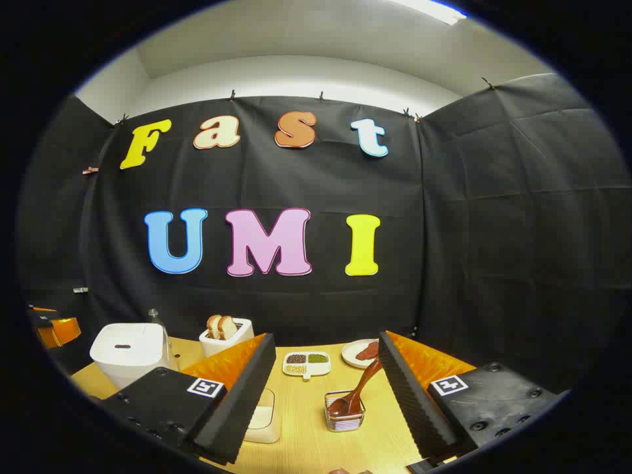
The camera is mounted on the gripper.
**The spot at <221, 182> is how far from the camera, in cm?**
It's roughly 84.0 cm from the lens.

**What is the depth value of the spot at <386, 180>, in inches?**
40.4 in, roughly.

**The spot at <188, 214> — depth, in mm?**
Around 802 mm.

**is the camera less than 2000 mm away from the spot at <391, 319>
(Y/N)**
Y.

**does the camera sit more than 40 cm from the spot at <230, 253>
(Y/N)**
Y.

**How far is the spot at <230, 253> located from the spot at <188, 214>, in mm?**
Around 277 mm, point to point.

